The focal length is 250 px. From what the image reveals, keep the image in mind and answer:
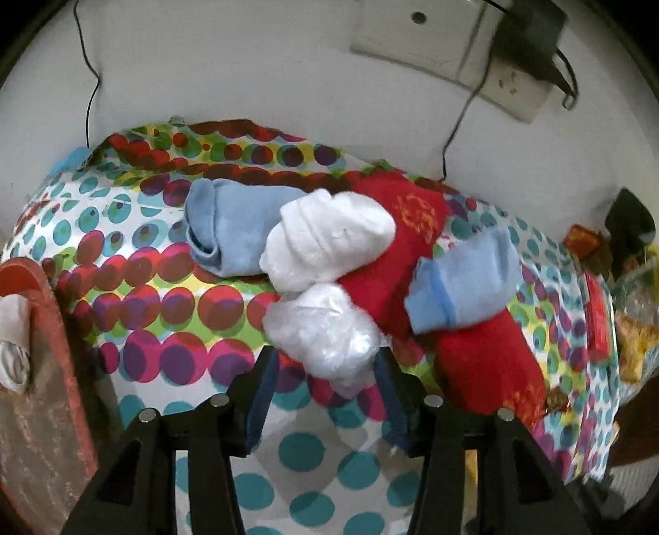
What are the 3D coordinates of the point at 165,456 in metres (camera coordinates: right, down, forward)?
(-0.049, 0.053, 0.052)

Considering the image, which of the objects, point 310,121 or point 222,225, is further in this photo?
point 310,121

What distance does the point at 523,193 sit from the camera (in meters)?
0.209

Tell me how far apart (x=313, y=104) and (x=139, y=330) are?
218 millimetres

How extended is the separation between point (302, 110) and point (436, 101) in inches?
4.53

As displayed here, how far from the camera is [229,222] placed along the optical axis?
0.441 feet

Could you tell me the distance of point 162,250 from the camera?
0.519 ft

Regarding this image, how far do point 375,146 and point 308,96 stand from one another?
76 millimetres

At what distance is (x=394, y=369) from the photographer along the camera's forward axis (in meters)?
0.095

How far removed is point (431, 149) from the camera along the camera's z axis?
0.198 metres

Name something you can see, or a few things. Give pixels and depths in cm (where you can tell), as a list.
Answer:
- red tray (45, 329)
- white wad (12, 342)
- crumpled clear plastic bag (325, 333)
- white sock (330, 239): 11.1 cm

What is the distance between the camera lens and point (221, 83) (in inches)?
6.05

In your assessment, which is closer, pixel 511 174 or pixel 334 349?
pixel 334 349

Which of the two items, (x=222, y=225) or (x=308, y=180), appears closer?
(x=222, y=225)

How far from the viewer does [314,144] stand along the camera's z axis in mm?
207

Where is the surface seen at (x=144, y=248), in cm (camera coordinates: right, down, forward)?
(-13.8, -2.7, 15.6)

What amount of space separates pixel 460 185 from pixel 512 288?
0.160m

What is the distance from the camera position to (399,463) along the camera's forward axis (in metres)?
0.116
